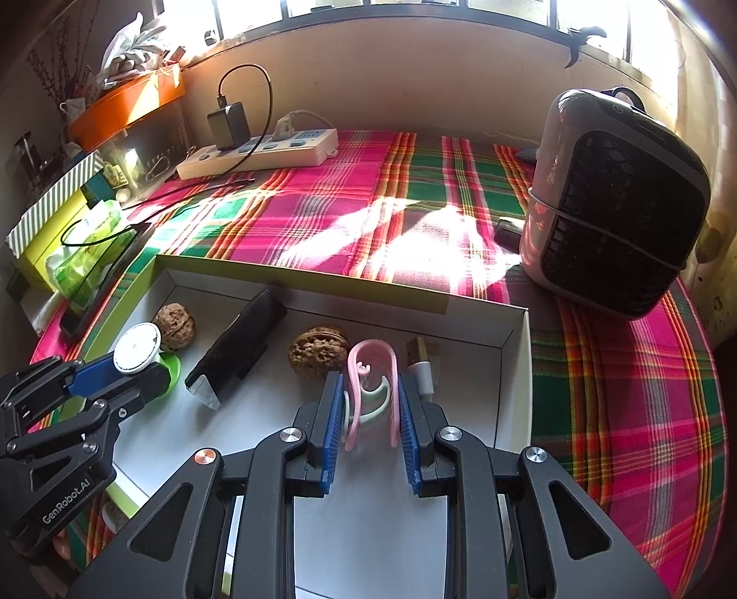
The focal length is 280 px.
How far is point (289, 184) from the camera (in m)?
0.275
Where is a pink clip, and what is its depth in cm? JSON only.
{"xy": [377, 354], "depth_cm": 12.9}
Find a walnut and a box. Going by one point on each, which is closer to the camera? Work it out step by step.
Walnut: pixel (321, 350), depth ≈ 12.4 cm
Box: pixel (372, 539), depth ≈ 9.1 cm
Comparison: 9.1 < 12.4
Answer: box
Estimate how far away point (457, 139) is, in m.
0.340
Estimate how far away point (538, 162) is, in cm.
12.6
